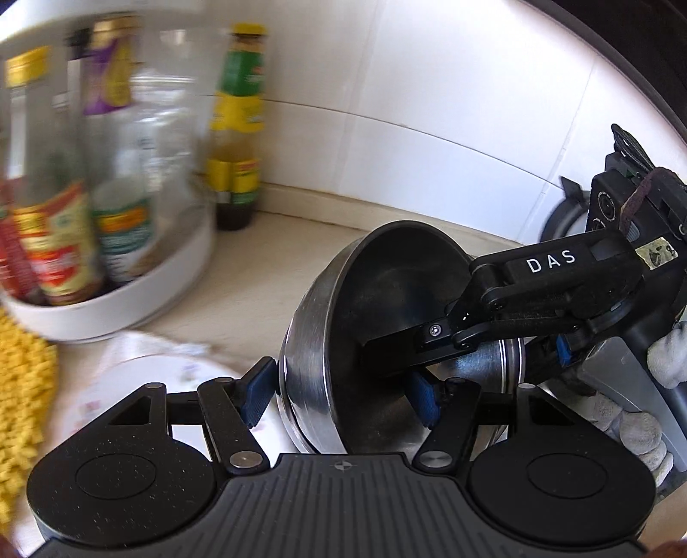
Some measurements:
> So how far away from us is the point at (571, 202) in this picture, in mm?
~381 millimeters
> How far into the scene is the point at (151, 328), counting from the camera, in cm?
~25.5 centimeters
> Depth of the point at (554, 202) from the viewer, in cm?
~43.8 centimeters
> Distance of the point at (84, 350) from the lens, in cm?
~21.2 centimeters
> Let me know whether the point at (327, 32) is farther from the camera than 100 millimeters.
yep
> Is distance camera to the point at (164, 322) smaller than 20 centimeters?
nope
